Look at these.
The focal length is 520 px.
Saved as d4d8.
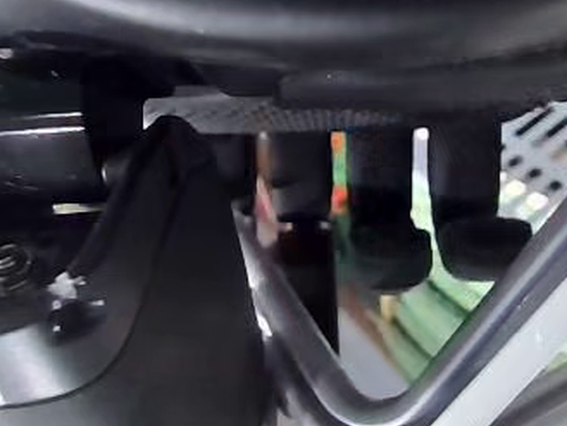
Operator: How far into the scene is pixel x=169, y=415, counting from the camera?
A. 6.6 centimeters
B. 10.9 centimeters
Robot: A
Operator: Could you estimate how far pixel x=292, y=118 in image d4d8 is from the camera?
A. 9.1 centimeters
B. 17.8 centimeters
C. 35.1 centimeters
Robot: A
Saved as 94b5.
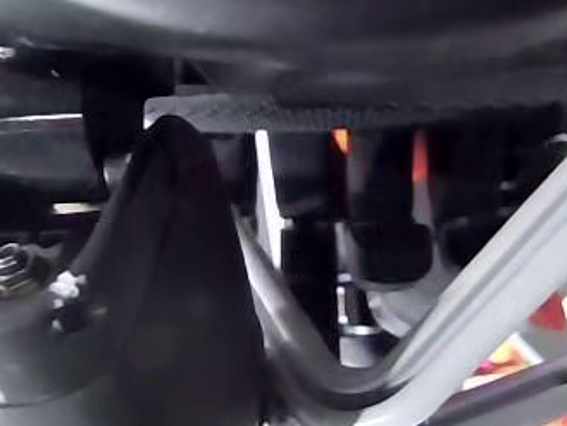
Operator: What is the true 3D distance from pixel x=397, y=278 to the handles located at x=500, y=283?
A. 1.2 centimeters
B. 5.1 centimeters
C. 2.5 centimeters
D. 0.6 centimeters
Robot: B
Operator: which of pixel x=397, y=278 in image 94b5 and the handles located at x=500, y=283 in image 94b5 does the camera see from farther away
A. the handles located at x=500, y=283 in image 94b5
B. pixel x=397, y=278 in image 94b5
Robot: B
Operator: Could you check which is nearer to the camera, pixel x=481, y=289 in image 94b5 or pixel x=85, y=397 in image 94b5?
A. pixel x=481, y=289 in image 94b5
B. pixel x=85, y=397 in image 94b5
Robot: B
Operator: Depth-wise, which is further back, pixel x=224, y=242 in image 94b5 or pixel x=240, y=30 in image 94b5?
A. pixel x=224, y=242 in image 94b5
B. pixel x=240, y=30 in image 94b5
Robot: A
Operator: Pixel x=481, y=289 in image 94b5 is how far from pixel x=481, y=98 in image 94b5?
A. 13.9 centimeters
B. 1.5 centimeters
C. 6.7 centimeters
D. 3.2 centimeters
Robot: D
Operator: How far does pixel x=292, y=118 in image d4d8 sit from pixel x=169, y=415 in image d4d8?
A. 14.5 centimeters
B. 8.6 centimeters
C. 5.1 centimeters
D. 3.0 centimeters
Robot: C
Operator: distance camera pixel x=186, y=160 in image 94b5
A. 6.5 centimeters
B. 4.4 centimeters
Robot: A
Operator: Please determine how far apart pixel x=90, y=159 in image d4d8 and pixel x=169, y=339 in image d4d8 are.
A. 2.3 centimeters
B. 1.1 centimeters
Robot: A
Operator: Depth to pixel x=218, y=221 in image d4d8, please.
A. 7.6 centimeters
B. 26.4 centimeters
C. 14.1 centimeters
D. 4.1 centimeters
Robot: A
